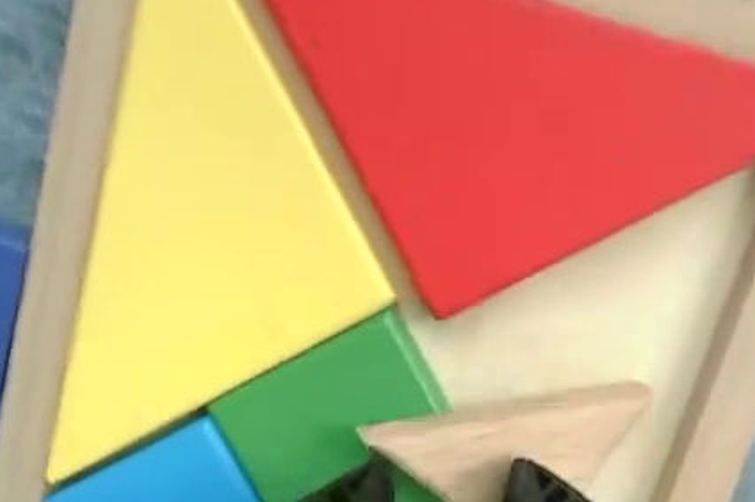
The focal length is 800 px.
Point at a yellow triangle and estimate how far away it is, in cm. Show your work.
Location: (230, 253)
Endpoints: (102, 191), (363, 241)
Span in the image = sqrt((363 - 102)^2 + (241 - 191)^2) = 266 px
Physical span ≈ 4.1 cm
Distance from the camera = focal length * physical span / span in the image = 800 * 4.1 / 266 = 12.3 cm
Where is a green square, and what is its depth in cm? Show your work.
Location: (289, 422)
Endpoints: (240, 460), (420, 356)
Span in the image = sqrt((420 - 240)^2 + (460 - 356)^2) = 208 px
Physical span ≈ 3.5 cm
Distance from the camera = focal length * physical span / span in the image = 800 * 3.5 / 208 = 13.5 cm
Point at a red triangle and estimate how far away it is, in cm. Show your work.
Location: (515, 125)
Endpoints: (445, 316), (544, 0)
Span in the image = sqrt((544 - 445)^2 + (316 - 0)^2) = 331 px
Physical span ≈ 4.8 cm
Distance from the camera = focal length * physical span / span in the image = 800 * 4.8 / 331 = 11.6 cm
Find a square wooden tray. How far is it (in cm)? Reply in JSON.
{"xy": [688, 303], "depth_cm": 13.0}
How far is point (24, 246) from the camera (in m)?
0.128
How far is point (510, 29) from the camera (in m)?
0.115
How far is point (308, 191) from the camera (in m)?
0.121
